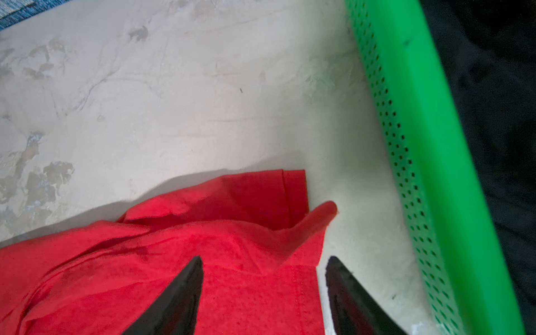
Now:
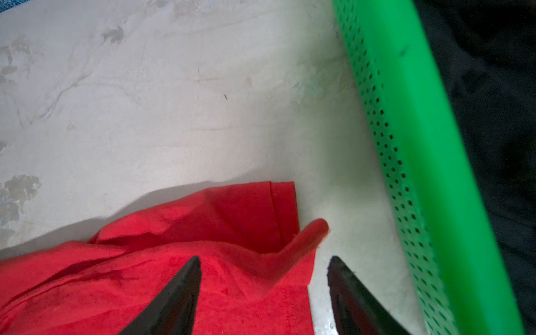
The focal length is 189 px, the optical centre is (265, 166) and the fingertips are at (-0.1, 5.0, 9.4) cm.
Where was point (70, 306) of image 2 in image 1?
[102, 276]
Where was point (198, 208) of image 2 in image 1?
[215, 192]
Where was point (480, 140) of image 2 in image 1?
[485, 127]
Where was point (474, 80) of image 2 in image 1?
[481, 71]
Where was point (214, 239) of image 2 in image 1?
[231, 219]
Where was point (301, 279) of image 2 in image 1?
[310, 259]
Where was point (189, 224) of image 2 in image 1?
[207, 206]
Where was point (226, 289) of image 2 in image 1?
[241, 264]
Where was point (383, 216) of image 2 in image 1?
[390, 204]
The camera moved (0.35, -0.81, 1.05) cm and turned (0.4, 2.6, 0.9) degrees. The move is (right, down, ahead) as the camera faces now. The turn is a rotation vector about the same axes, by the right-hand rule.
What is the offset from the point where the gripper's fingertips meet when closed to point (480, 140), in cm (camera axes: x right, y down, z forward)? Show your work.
Same point in image 1: (485, 127)
Lens distortion: small
Corrected for the turn = (485, 127) rotated by (-0.4, -2.6, -0.9) degrees = (465, 127)
Shift in x = 465 − 480 = -15 px
Pixels from centre = 465 − 265 = 200 px
Depth = (focal length × move right − pixels from centre × move ahead) ÷ shift = (189 × 0.35 − 200 × 1.05) ÷ (-15) = (66.15 − 210) ÷ (-15) = -143.85 ÷ (-15) = 9.6 cm
Right of the camera = (x − centre x) × depth ÷ focal length = (480 − 265) × 9.6 ÷ 189 = 10.9 cm
Down from the camera = (y − centre y) × depth ÷ focal length = (140 − 166) × 9.6 ÷ 189 = -1.3 cm
Offset = (right, down, depth) − fingertips = (10.9, -1.3, 9.6) − (-0.1, 5.0, 9.4) = (11.0, -6.3, 0.2) cm
Would closing now pinch that exact spot? no
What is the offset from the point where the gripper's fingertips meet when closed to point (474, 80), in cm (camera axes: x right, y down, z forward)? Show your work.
Same point in image 1: (481, 71)
Lens distortion: small
Corrected for the turn = (481, 71) rotated by (-0.4, -2.6, -0.9) degrees = (460, 74)
Shift in x = 460 − 474 = -14 px
Pixels from centre = 460 − 265 = 195 px
Depth = (focal length × move right − pixels from centre × move ahead) ÷ shift = (189 × 0.35 − 195 × 1.05) ÷ (-14) = (66.15 − 204.75) ÷ (-14) = -138.6 ÷ (-14) = 9.9 cm
Right of the camera ≈ 11.1 cm
Down from the camera ≈ -4.2 cm
Offset = (right, down, depth) − fingertips = (11.1, -4.2, 9.9) − (-0.1, 5.0, 9.4) = (11.2, -9.2, 0.5) cm
Would closing now pinch that exact spot? no
